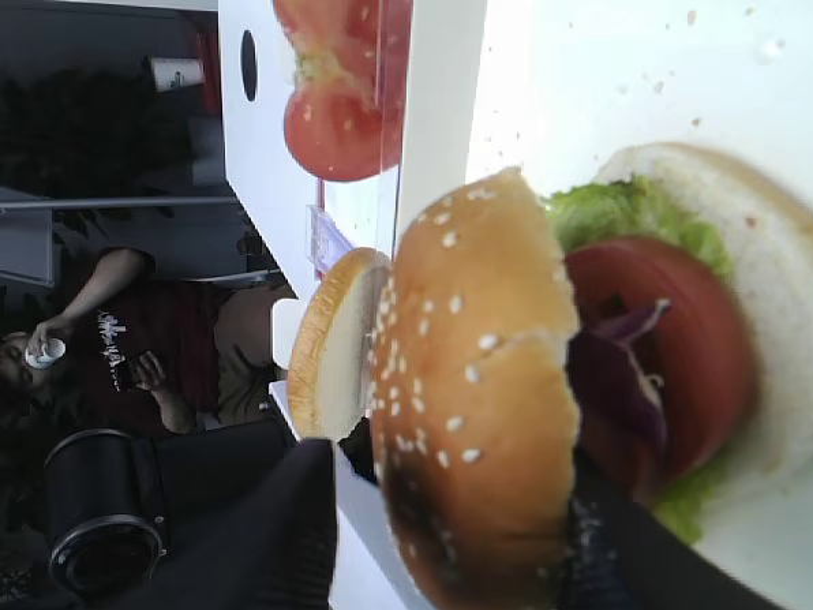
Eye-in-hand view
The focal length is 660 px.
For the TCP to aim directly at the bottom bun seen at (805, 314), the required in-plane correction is 66 mm to the right and 29 mm up.
